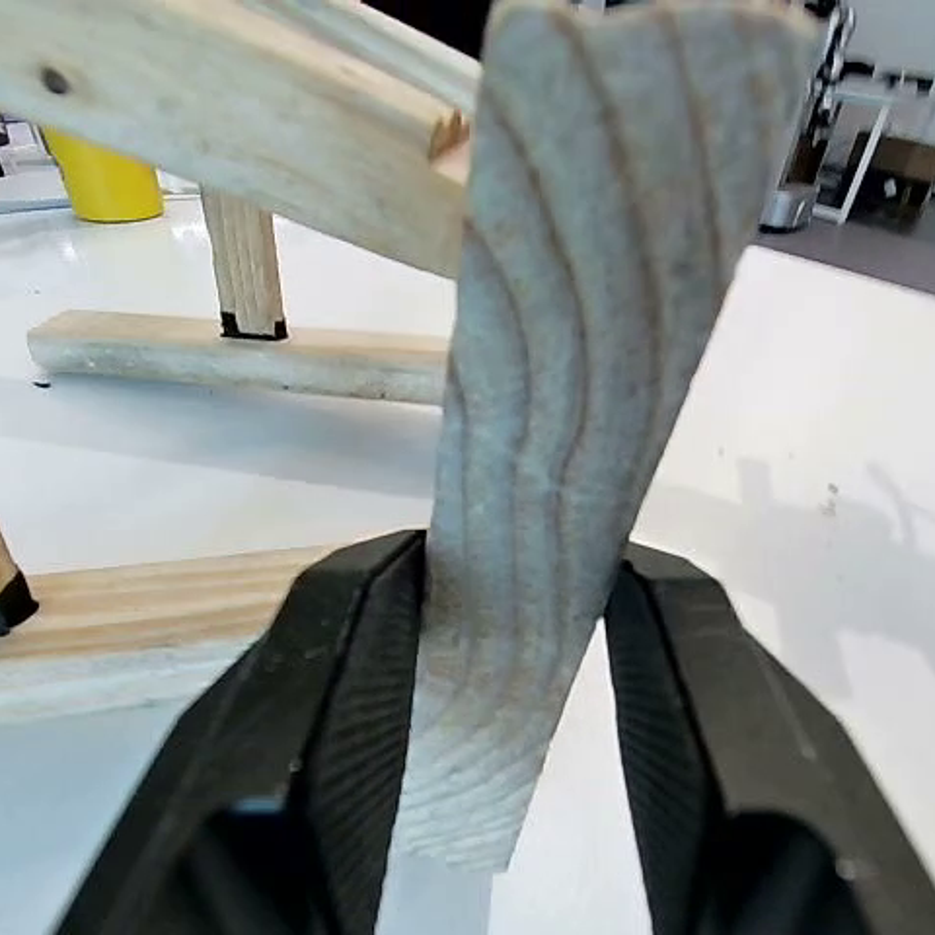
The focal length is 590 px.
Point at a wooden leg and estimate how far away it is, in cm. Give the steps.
Pixel: (240, 228)
Opposite edges: (214, 268), (276, 258)
Span in the image = sqrt((276 - 214)^2 + (268 - 258)^2) = 63 px
Physical span ≈ 2.9 cm
Distance from the camera = focal length * physical span / span in the image = 590 * 2.9 / 63 = 27.2 cm
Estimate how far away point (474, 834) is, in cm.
12.1
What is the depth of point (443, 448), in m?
0.078
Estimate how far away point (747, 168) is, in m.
0.061
